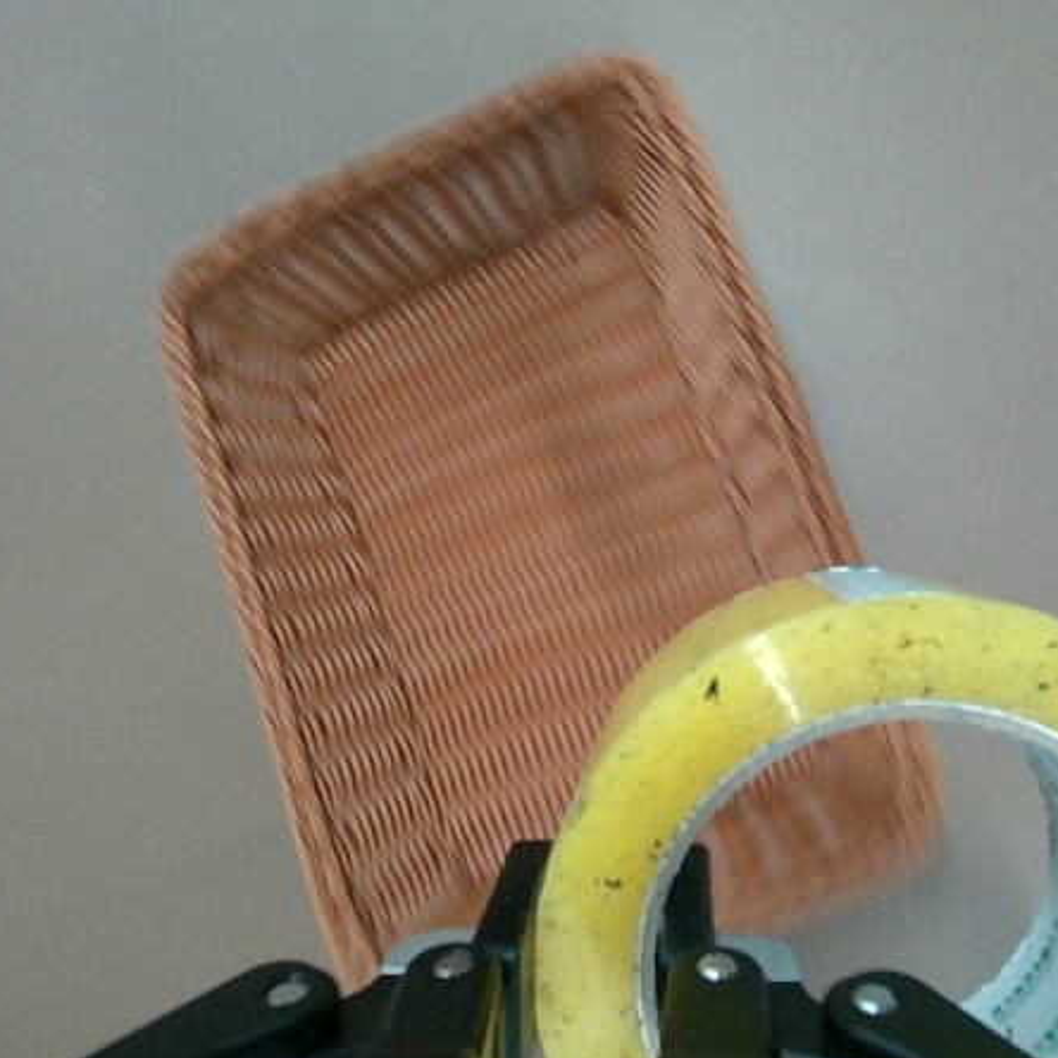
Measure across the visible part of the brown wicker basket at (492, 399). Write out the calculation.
True size ≈ 24.5 cm
Edges: (239, 613), (798, 394)
Size in the image = √((798 - 239)² + (613 - 394)²) = 600 px
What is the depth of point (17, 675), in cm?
46.9
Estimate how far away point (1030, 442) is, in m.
0.397
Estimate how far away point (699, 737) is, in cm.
12.5
